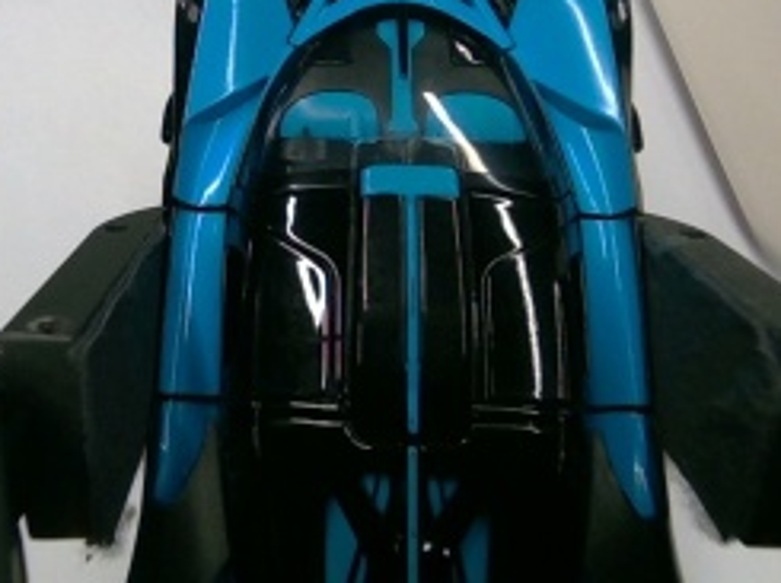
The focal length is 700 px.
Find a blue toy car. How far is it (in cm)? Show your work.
Position in the image: (403, 329)
Opposite edges: (170, 229), (635, 229)
Size in the image = 635 - 170 = 465 px
Real size ≈ 5.8 cm
Depth = focal length × real size / size in the image = 700 × 5.8 / 465 = 8.7 cm
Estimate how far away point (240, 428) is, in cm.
8.3
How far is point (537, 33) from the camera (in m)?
0.094
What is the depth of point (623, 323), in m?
0.083
